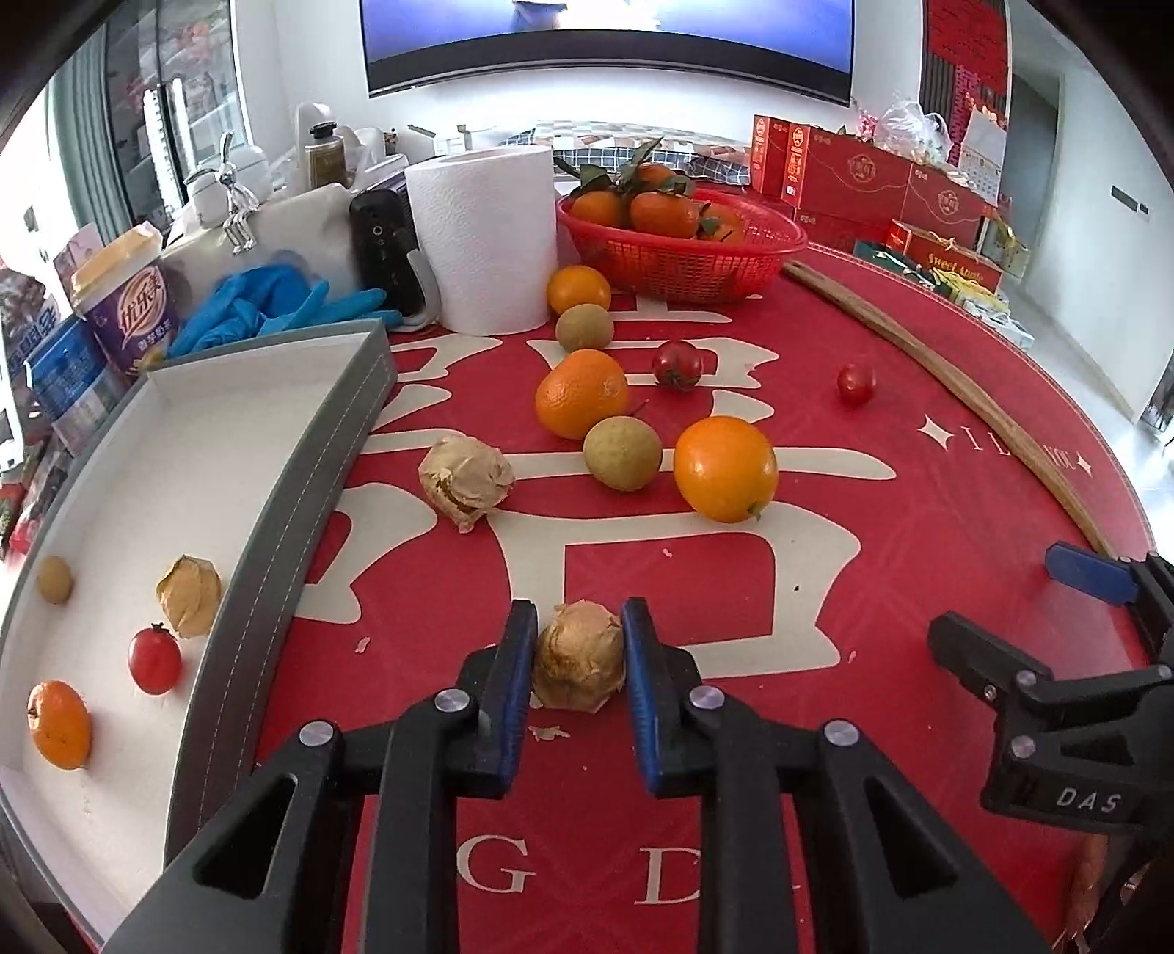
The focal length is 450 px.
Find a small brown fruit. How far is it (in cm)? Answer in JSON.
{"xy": [621, 448], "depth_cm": 14.6}
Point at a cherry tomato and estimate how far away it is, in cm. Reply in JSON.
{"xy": [674, 362], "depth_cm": 18.3}
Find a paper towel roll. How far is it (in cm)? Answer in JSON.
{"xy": [483, 210], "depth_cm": 18.1}
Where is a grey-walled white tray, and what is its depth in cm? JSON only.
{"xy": [226, 459], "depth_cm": 17.8}
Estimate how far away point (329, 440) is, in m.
0.151
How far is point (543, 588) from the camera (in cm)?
13.7
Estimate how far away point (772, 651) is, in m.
0.120
